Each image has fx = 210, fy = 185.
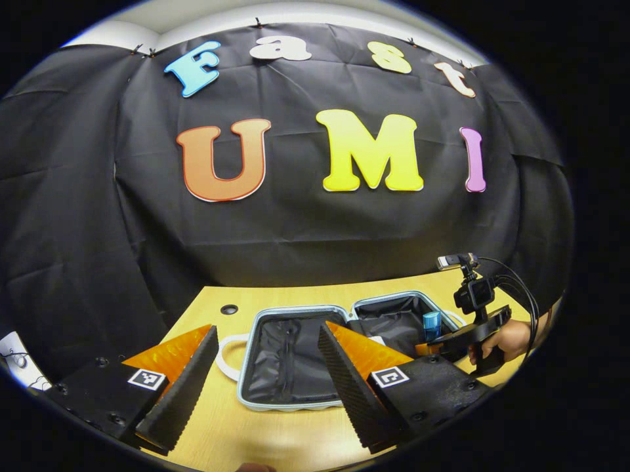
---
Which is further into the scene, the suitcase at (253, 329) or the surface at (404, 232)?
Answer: Between the suitcase at (253, 329) and the surface at (404, 232), the one lying at greater depth is the surface at (404, 232).
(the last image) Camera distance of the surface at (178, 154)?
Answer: The distance from the camera to the surface at (178, 154) is 49.1cm.
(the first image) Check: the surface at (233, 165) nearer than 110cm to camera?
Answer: Yep.
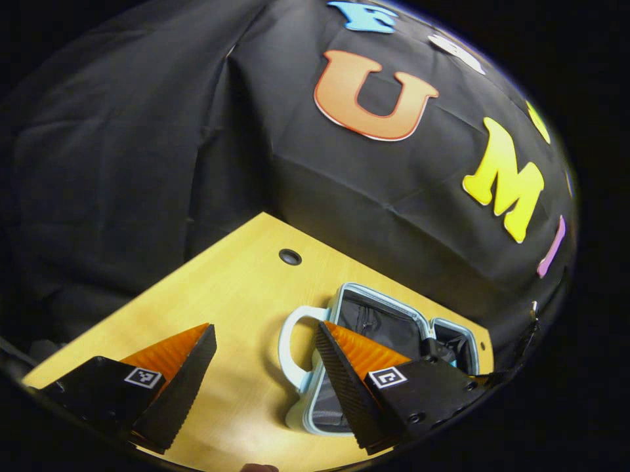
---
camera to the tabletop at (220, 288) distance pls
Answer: The camera sees the tabletop at (220, 288) at a depth of 26.3cm.
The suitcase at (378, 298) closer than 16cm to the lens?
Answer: Nope.
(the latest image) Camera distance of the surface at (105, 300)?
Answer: From where the picture was taken, the surface at (105, 300) is about 33.7cm away.
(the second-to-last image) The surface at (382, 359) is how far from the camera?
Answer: The picture puts the surface at (382, 359) at a depth of 9.1cm.
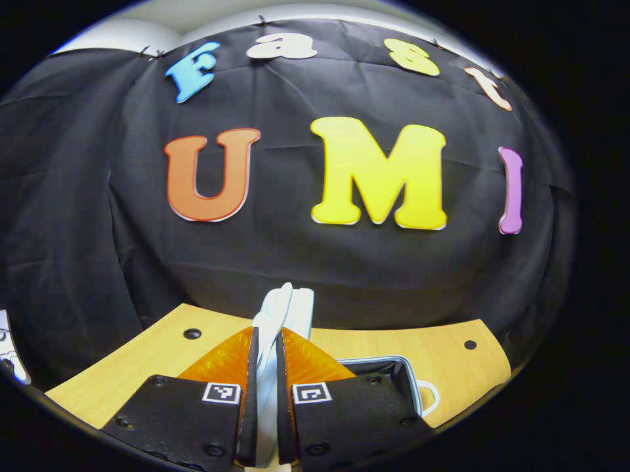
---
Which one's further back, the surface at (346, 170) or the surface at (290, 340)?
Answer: Measured from the camera, the farther of the surface at (346, 170) and the surface at (290, 340) is the surface at (346, 170).
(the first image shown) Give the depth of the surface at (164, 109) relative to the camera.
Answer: Along the camera's viewing axis, the surface at (164, 109) is 42.3cm out.
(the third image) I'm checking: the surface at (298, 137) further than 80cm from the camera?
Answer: Nope.
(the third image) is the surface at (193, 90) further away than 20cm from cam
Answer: Yep.
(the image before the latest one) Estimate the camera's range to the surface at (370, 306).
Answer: Along the camera's viewing axis, the surface at (370, 306) is 32.8cm out.
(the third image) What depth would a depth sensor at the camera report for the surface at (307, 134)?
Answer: The surface at (307, 134) lies at roughly 43.1cm from the camera.
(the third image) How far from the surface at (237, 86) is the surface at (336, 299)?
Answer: The straight-line distance between the surface at (336, 299) and the surface at (237, 86) is 71.7cm.
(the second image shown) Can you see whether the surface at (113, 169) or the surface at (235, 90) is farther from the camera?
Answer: Of the surface at (113, 169) and the surface at (235, 90), the one with the larger depth is the surface at (235, 90).
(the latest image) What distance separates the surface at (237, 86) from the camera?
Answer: Measured from the camera, the surface at (237, 86) is 41.3cm away.
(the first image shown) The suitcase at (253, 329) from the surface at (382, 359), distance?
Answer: A string stretched from the suitcase at (253, 329) to the surface at (382, 359) would measure 34.2cm.
